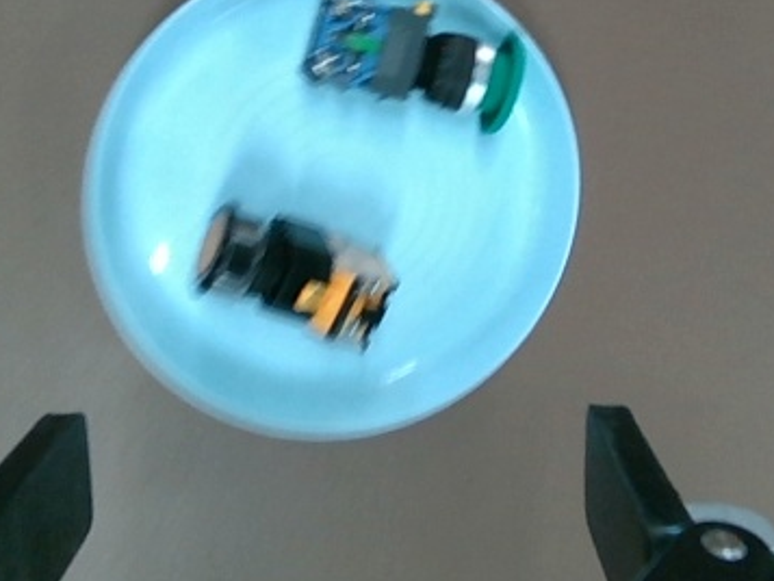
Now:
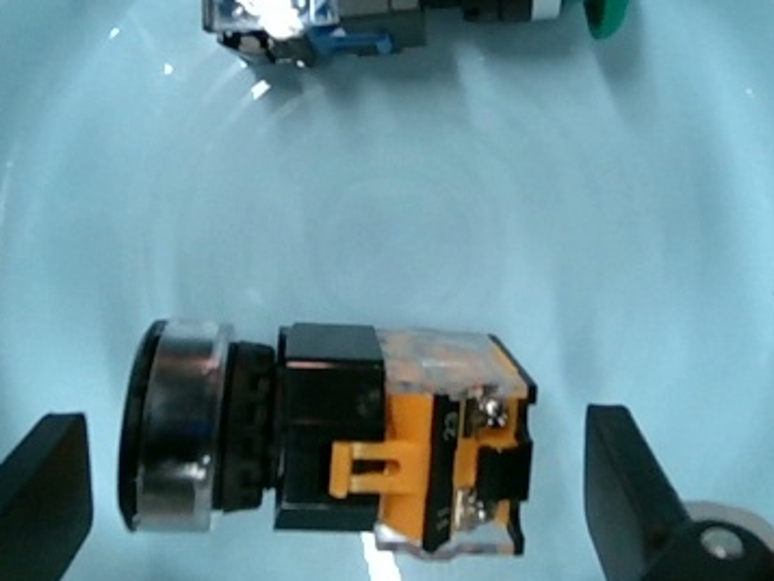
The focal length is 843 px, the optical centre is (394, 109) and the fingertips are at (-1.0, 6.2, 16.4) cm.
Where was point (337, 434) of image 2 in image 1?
[307, 281]
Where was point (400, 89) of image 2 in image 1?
[374, 115]
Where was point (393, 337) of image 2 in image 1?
[334, 235]
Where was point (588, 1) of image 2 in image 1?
[486, 111]
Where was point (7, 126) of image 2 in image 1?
[160, 70]
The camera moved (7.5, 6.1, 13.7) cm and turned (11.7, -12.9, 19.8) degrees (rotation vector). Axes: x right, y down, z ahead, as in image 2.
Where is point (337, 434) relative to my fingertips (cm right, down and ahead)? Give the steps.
Same point in image 1: (307, 281)
Lens distortion: small
With the camera's turn undone = (307, 281) rotated by (-11.7, 12.9, -19.8) degrees = (595, 458)
Disparity in x = 595 - 337 = 258 px
Pixels from centre = 595 - 394 = 201 px
Depth = (focal length × move right - pixels from centre × move ahead) / disparity = (843 × 7.5 - 201 × 13.7) / 258 = (6322.5 - 2753.7) / 258 = 3568.8 / 258 = 13.8 cm
Right of the camera = (x - centre x) × depth / focal length = (337 - 394) × 13.8 / 843 = -0.9 cm
Down from the camera = (y - centre y) × depth / focal length = (434 - 109) × 13.8 / 843 = 5.3 cm
Offset = (right, down, depth) - fingertips = (-0.9, 5.3, 13.8) - (-1.0, 6.2, 16.4) = (0.1, -0.9, -2.6) cm
Between the fingers? maybe
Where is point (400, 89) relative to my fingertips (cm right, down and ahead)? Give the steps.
Same point in image 1: (374, 115)
Lens distortion: small
With the camera's turn undone = (374, 115) rotated by (-11.7, 12.9, -19.8) degrees = (599, 262)
Disparity in x = 599 - 400 = 199 px
Pixels from centre = 599 - 394 = 205 px
Depth = (focal length × move right - pixels from centre × move ahead) / disparity = (843 × 7.5 - 205 × 13.7) / 199 = (6322.5 - 2808.5) / 199 = 3514 / 199 = 17.7 cm
Right of the camera = (x - centre x) × depth / focal length = (400 - 394) × 17.7 / 843 = 0.1 cm
Down from the camera = (y - centre y) × depth / focal length = (89 - 109) × 17.7 / 843 = -0.4 cm
Offset = (right, down, depth) - fingertips = (0.1, -0.4, 17.7) - (-1.0, 6.2, 16.4) = (1.1, -6.6, 1.3) cm
Between the fingers? no
